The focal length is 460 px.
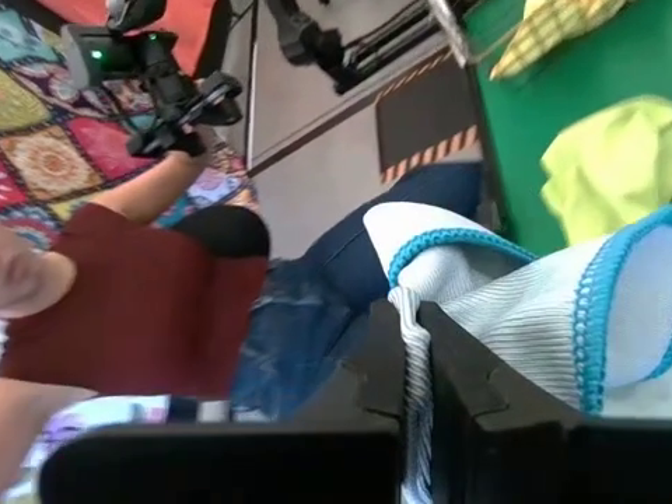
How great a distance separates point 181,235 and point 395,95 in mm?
1503

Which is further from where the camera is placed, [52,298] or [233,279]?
[233,279]

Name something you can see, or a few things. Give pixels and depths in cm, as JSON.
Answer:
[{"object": "person", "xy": [129, 308], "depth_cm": 69.7}]

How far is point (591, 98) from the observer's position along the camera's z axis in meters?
0.57

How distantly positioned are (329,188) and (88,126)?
1.09m

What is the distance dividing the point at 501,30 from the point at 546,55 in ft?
0.35

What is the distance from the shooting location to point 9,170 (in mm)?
1744

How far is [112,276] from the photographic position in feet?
2.32

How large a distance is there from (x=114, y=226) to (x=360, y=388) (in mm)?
778

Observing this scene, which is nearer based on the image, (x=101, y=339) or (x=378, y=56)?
(x=101, y=339)

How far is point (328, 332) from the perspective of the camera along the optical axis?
791mm

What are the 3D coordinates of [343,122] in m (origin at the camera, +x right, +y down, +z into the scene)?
(0.042, -0.657, 2.297)

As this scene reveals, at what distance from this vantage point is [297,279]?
0.82 metres

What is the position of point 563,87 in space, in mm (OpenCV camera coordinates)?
(313, -226, 600)

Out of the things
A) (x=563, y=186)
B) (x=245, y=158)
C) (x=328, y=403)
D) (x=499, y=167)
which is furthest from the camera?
(x=245, y=158)

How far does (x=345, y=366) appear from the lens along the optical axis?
0.07 m

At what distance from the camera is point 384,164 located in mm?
1948

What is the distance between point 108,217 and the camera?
0.75 meters
